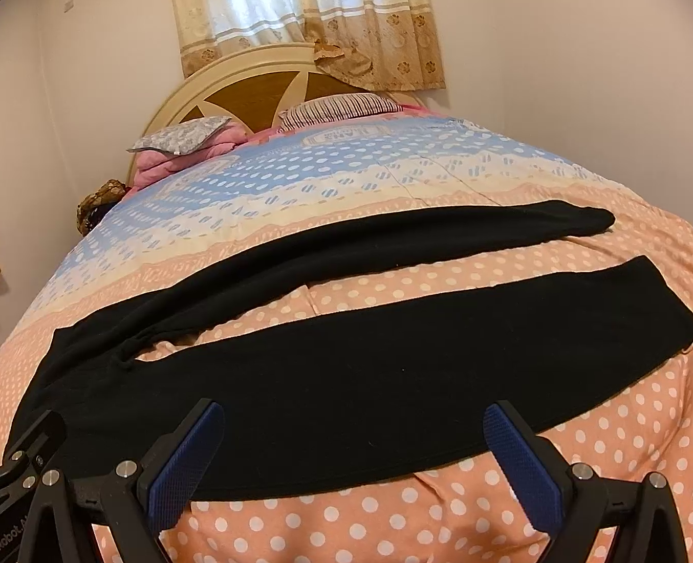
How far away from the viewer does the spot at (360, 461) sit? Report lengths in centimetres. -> It's 16.7 centimetres away.
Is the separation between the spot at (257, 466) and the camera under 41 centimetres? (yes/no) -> Yes.
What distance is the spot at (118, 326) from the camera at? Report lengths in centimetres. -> The camera is 31.0 centimetres from the spot at (118, 326).
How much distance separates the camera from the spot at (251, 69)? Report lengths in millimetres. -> Roughly 1443 millimetres from the viewpoint.
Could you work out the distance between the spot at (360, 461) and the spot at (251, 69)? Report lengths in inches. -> About 75.8 inches.
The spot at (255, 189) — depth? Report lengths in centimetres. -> Roughly 66.5 centimetres.
